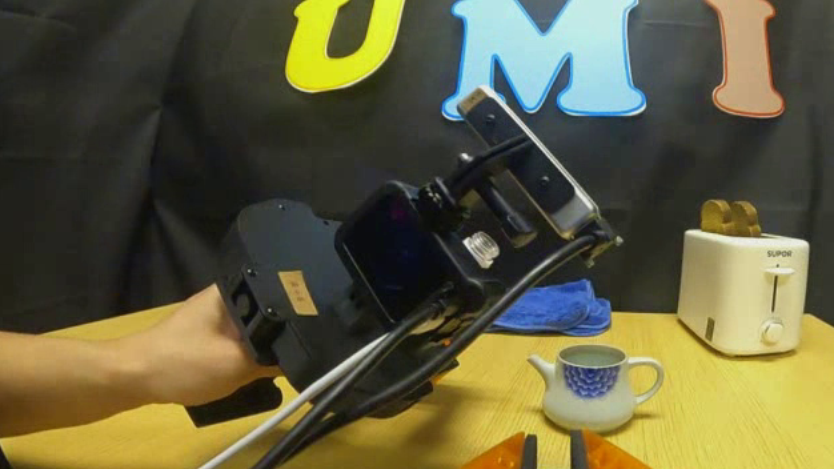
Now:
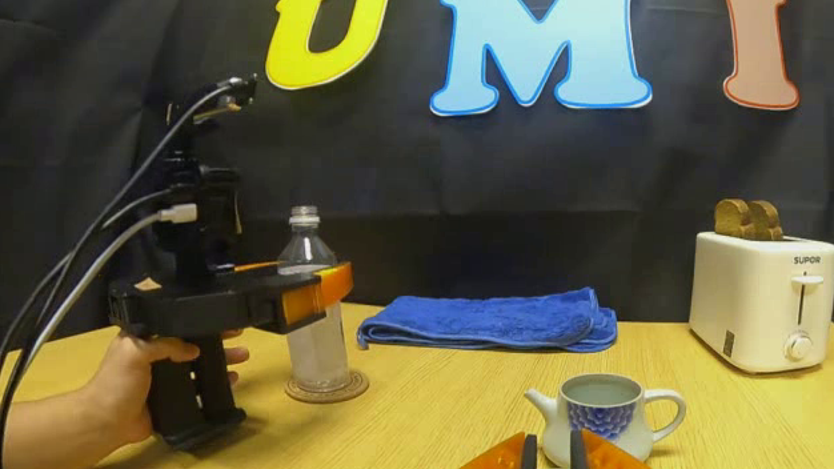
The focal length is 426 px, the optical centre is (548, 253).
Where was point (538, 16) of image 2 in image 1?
[543, 29]
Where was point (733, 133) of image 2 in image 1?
[724, 136]
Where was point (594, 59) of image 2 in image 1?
[594, 70]
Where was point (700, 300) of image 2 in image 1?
[687, 292]
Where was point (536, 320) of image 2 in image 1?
[537, 307]
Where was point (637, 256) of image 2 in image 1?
[630, 251]
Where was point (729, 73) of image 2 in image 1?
[718, 83]
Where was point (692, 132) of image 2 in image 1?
[682, 138]
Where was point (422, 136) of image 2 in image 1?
[434, 139]
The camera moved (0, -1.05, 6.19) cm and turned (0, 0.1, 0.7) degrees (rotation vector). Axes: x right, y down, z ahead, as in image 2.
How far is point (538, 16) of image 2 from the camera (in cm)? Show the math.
In image 1: (543, 29)
Lens distortion: too large to triangulate
Depth ≈ 61.5 cm
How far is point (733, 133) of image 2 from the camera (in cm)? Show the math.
In image 1: (724, 136)
Lens distortion: too large to triangulate
Depth ≈ 62.0 cm
